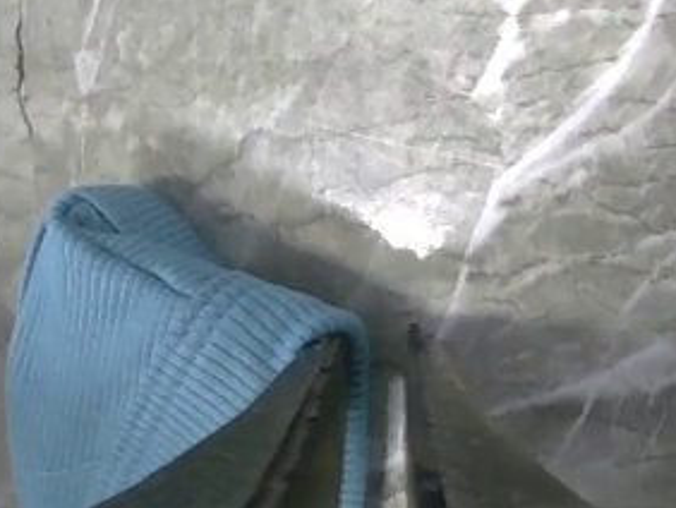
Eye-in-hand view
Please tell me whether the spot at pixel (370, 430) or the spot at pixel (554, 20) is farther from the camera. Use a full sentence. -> Of the two, the spot at pixel (370, 430) and the spot at pixel (554, 20), the farther is the spot at pixel (370, 430).
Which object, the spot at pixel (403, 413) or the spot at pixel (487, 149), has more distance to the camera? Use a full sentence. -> When the spot at pixel (403, 413) and the spot at pixel (487, 149) are compared by camera distance, the farther is the spot at pixel (403, 413).
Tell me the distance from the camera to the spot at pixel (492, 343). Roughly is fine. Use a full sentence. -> From the lens, the spot at pixel (492, 343) is about 15 centimeters away.
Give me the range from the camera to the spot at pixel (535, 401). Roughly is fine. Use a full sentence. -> The camera's distance to the spot at pixel (535, 401) comes out to 15 centimeters.
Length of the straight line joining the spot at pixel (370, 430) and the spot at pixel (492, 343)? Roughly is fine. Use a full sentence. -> The segment joining the spot at pixel (370, 430) and the spot at pixel (492, 343) has a length of 3 centimeters.
